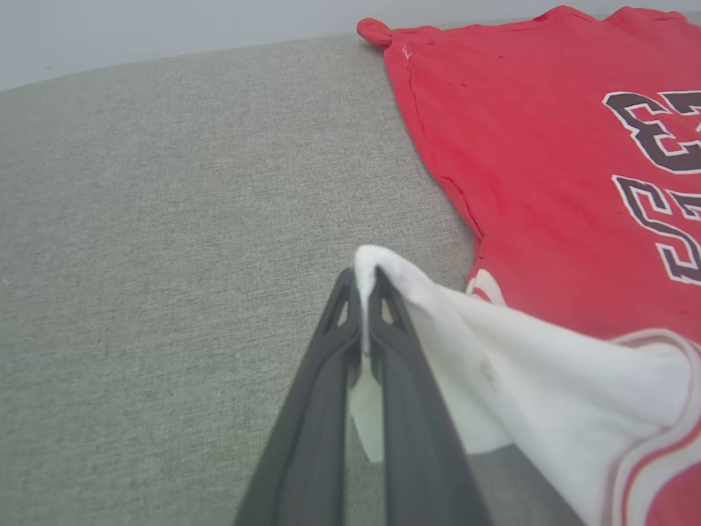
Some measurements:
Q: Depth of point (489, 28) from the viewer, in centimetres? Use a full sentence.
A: In camera coordinates, point (489, 28) has a depth of 31.1 cm.
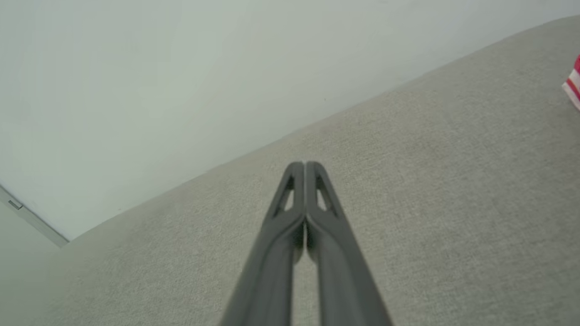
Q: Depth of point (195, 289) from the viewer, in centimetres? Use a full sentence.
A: In camera coordinates, point (195, 289) has a depth of 30.8 cm.
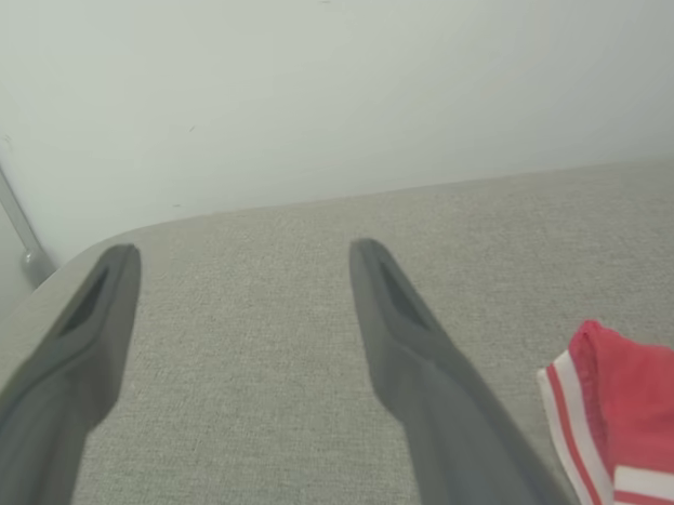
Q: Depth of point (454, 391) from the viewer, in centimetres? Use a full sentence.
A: In camera coordinates, point (454, 391) has a depth of 7.3 cm.
